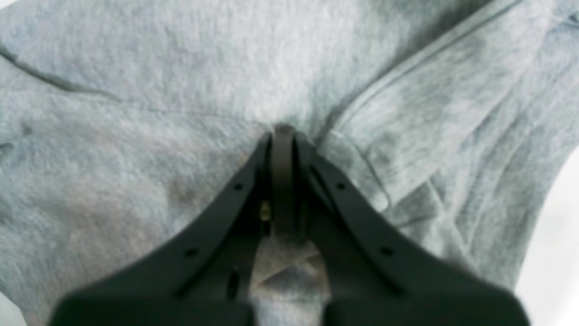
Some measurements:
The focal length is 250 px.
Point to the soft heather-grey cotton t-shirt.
x=158, y=91
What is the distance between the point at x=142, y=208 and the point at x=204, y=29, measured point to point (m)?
0.095 m
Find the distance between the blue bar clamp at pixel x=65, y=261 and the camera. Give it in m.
I can't tell, because I don't see any blue bar clamp.
